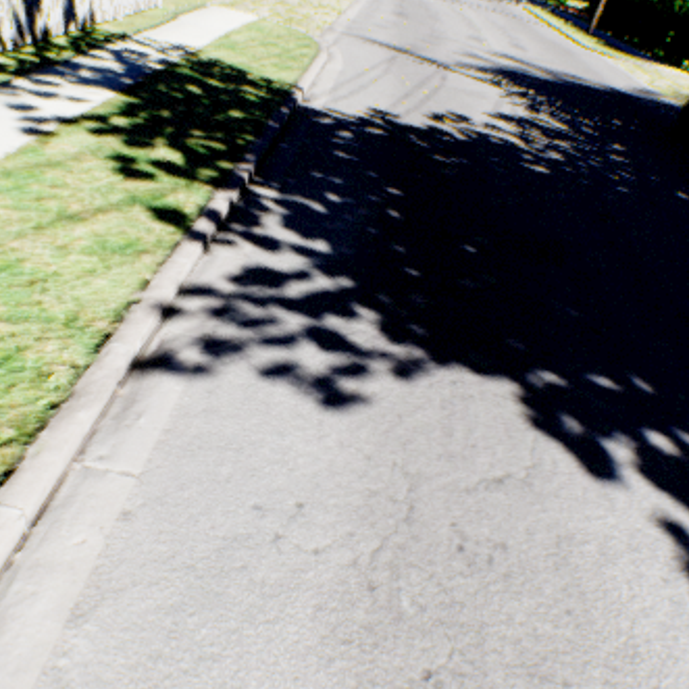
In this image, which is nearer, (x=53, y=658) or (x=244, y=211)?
(x=53, y=658)

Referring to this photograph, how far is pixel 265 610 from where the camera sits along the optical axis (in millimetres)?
2843

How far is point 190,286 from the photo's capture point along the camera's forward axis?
4942mm

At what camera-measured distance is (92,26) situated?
1173 cm

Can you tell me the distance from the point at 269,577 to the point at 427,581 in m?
0.76

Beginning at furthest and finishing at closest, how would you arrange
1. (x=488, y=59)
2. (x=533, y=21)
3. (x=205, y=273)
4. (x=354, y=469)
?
1. (x=533, y=21)
2. (x=488, y=59)
3. (x=205, y=273)
4. (x=354, y=469)

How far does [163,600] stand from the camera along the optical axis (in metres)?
2.75

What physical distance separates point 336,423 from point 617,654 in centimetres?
179

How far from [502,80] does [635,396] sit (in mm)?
13081

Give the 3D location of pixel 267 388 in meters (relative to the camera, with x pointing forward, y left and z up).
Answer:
(4.14, 0.50, -0.27)

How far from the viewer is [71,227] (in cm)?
499

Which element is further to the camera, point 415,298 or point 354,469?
point 415,298

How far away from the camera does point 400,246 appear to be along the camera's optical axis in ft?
21.4

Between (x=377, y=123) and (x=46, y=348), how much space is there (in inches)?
305

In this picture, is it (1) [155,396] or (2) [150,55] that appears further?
(2) [150,55]

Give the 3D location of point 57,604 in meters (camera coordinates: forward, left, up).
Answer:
(2.60, 1.18, -1.06)

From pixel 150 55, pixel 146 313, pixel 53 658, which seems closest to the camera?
pixel 53 658

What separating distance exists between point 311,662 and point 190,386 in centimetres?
181

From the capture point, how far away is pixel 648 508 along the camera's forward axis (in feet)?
13.5

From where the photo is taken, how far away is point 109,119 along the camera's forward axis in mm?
7313

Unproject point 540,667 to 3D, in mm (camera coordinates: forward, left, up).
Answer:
(2999, -821, -1389)

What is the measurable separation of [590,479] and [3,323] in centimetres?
365

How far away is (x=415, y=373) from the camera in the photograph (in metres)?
4.70
